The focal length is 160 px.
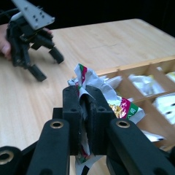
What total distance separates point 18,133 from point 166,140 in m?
0.215

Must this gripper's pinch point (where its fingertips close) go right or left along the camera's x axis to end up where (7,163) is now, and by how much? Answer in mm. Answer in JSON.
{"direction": "left", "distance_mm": 20}

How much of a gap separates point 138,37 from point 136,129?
53.8 cm

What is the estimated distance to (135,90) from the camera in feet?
0.822

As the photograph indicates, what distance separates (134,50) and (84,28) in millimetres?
194

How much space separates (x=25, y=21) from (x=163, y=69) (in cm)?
28.5

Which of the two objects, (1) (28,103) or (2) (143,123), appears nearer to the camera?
(2) (143,123)

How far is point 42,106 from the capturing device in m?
0.294

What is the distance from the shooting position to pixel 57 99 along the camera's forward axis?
1.024 feet

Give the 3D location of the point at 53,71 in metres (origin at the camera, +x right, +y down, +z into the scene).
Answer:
(-0.082, -0.040, 0.375)

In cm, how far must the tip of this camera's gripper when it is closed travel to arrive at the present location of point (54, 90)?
22.7

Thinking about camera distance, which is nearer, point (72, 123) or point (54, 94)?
point (72, 123)

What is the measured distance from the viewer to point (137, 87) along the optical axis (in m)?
0.249

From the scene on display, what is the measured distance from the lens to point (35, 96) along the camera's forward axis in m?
0.310

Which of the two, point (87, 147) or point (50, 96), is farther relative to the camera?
point (50, 96)

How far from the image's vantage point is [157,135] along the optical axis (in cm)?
22.6

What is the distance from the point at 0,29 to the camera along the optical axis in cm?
32.5

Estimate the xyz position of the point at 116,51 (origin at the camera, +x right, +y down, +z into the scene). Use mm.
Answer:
(82, -105, 474)

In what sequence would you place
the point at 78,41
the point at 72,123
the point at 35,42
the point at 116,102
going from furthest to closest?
the point at 78,41 > the point at 35,42 > the point at 116,102 > the point at 72,123

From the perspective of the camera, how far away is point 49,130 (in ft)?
0.208

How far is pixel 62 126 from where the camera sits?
67mm

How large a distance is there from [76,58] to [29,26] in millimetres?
163

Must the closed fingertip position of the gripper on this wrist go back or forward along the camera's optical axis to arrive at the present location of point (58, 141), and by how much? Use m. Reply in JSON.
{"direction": "back", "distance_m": 0.054}

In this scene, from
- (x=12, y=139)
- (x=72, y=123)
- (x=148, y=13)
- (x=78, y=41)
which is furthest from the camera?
(x=148, y=13)

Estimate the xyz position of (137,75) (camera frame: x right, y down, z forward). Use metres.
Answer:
(0.091, -0.022, 0.308)

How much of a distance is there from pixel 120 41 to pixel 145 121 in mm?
343

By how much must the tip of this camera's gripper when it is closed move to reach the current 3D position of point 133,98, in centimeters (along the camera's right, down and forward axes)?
(7.5, 1.0, 14.3)
